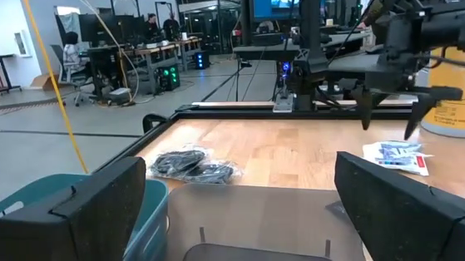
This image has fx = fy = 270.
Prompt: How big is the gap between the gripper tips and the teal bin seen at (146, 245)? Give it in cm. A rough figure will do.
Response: 19 centimetres.

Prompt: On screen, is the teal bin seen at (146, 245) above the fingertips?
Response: No.

